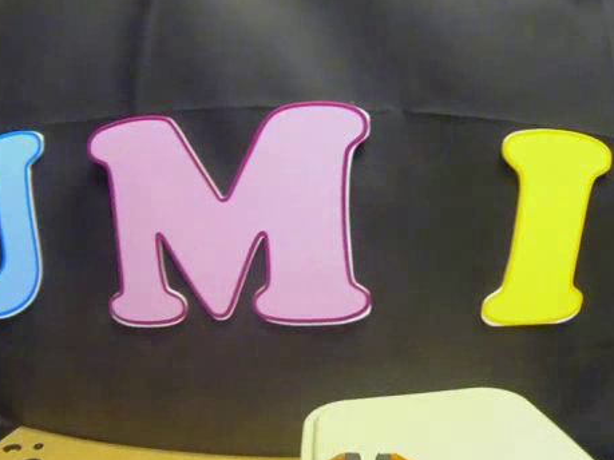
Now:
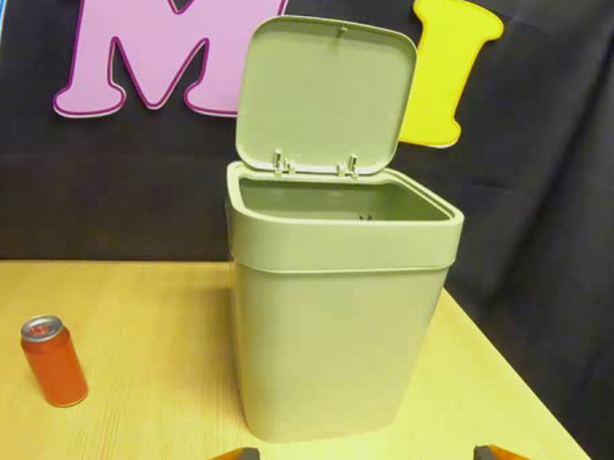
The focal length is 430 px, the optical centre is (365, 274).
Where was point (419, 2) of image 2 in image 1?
[508, 143]
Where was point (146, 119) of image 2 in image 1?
[214, 330]
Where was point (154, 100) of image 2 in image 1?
[220, 310]
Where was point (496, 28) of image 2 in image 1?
[604, 158]
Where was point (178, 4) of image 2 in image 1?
[221, 188]
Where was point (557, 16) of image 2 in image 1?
out of view
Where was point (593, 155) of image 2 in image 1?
out of view
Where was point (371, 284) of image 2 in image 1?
out of view
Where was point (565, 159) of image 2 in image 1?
out of view
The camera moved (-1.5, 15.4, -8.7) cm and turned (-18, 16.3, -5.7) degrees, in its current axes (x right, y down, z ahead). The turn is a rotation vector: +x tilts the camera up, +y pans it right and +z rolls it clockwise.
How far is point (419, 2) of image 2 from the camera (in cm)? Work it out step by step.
In image 1: (508, 143)
Lens distortion: too large to triangulate
Depth ≈ 53.3 cm
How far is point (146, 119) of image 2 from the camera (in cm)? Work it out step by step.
In image 1: (214, 330)
Lens distortion: too large to triangulate
Depth ≈ 55.6 cm
